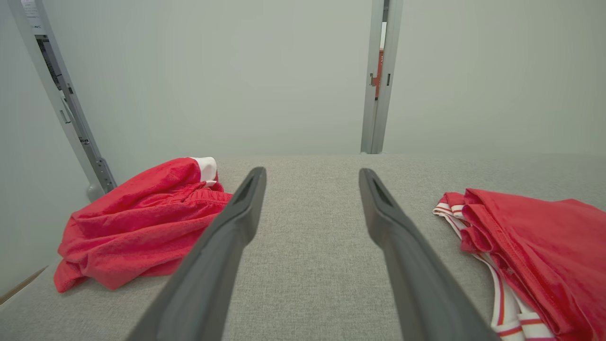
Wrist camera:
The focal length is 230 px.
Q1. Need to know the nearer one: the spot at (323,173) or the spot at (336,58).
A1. the spot at (323,173)

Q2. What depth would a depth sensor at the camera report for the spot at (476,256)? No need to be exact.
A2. roughly 0.24 m

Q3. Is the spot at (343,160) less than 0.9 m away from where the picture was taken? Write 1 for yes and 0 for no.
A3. 1

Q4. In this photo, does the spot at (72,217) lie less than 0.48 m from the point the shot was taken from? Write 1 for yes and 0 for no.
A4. 1

